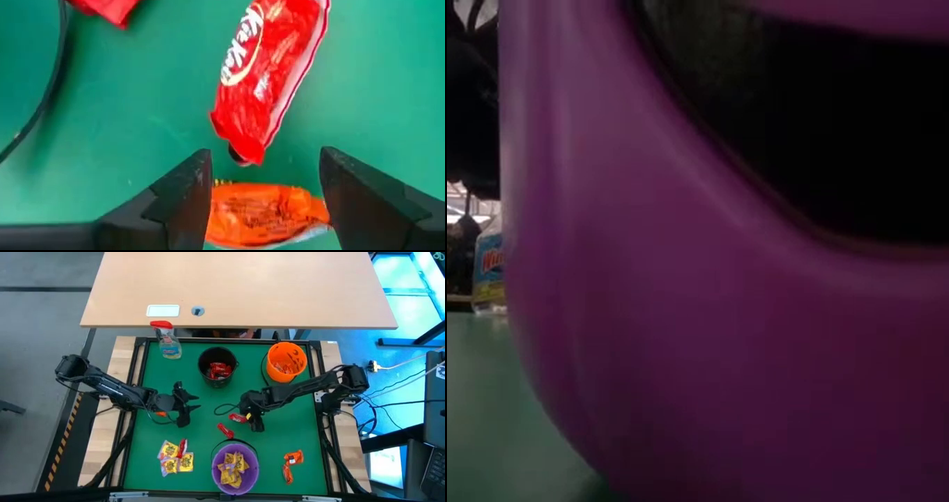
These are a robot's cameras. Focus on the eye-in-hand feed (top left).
- what's the side-to-side gap from the fingers to the red candy at (269, 51)
In centimeters, please. Just the number. Positive means right.
= +0.3
- Work out how the tool tip must move in its own frame to touch the small orange candy at (264, 217). In centimeters, please. Just the number. Positive means right and up and forward.
= +0.1, -2.3, -0.1
- the depth at the red candy at (269, 51), in centimeters? Just the number.
= 12.2
